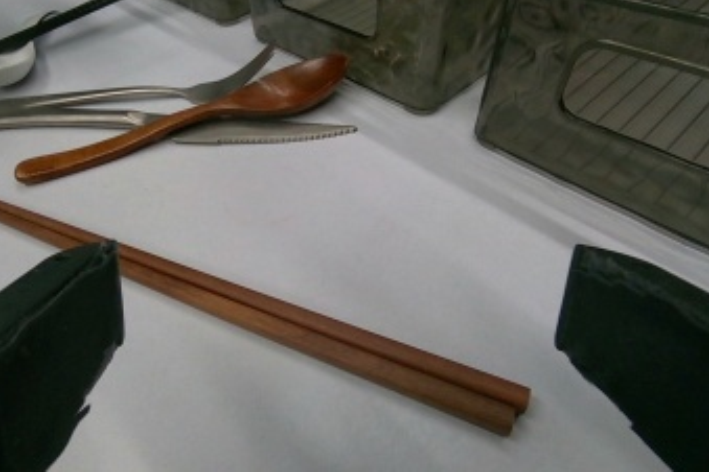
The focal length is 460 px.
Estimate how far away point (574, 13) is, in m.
0.158
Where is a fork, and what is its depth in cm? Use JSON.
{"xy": [201, 92], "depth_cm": 27.1}
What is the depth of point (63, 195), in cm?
22.5
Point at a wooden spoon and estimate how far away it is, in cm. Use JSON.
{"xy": [293, 88], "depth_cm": 24.1}
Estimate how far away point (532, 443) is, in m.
0.128
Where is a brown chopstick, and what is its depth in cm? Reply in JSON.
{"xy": [312, 333], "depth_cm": 15.5}
